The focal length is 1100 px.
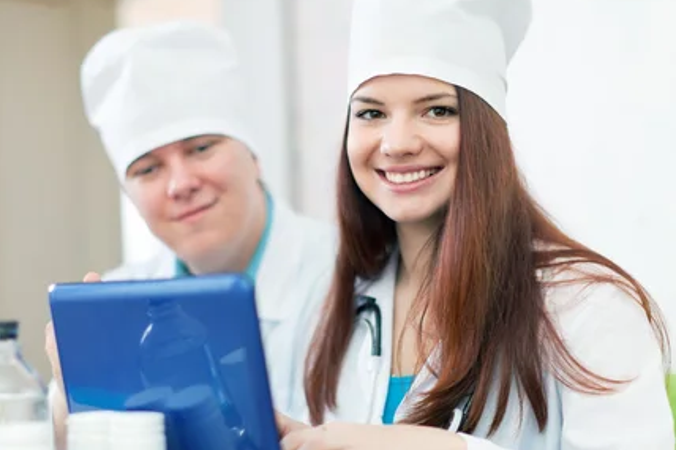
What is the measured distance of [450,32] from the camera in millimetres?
1579

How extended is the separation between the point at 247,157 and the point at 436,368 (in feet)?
3.09

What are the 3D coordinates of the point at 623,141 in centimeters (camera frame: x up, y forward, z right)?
(17, 230, 59)

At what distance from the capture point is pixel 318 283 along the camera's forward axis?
2.22m

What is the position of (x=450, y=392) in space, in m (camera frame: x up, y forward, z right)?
(-0.22, 1.46, 0.15)

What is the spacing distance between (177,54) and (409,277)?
0.80 meters

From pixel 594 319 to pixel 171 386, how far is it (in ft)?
2.02

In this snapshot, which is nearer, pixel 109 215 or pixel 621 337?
pixel 621 337

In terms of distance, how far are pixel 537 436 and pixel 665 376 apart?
0.18 metres

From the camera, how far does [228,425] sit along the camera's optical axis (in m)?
1.03

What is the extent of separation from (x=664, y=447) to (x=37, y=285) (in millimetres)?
2659

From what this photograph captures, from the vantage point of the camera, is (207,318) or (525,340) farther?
(525,340)

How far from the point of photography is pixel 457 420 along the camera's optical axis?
1.47m

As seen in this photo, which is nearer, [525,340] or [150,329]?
[150,329]

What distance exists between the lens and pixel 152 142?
86.2 inches

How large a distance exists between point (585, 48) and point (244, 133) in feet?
2.47

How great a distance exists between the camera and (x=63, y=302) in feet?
3.73

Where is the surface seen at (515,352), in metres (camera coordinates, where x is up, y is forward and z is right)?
(-0.17, 1.46, 0.23)

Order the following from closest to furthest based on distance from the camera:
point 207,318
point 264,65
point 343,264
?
point 207,318, point 343,264, point 264,65

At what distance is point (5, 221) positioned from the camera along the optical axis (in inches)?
138

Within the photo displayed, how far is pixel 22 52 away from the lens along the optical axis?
11.8 ft

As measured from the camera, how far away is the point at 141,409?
110cm

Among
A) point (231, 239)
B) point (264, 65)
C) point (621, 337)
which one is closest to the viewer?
point (621, 337)
